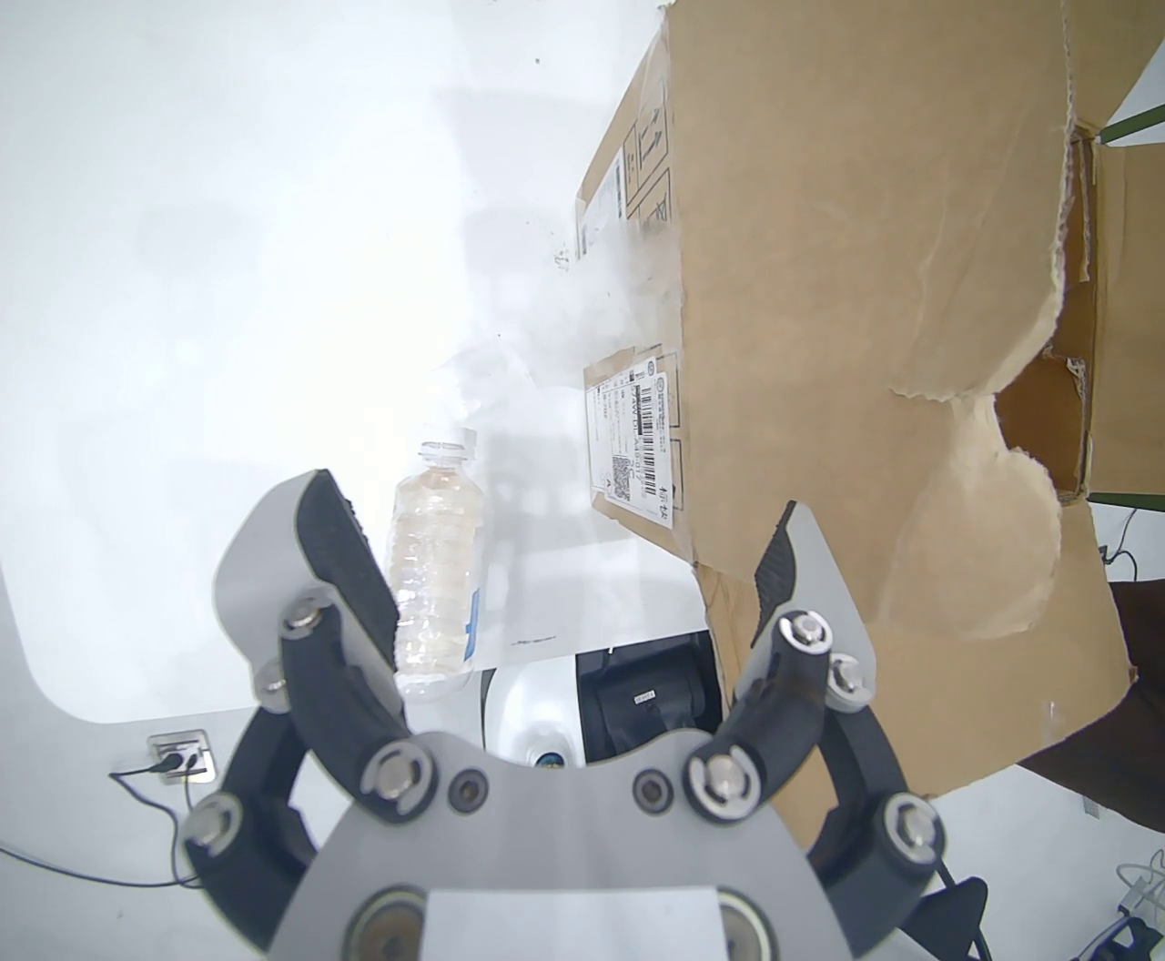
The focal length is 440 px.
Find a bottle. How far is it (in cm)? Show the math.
Pixel: (438, 557)
Edge pixels: (388, 553), (481, 557)
Apparent size = √((481 − 388)² + (557 − 553)²) = 93 px
Physical size ≈ 6.5 cm
Distance = focal length × physical size ÷ apparent size = 440 × 6.5 ÷ 93 = 30.8 cm
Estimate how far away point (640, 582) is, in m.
0.373
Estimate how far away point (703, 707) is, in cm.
80.8
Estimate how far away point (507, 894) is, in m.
0.048
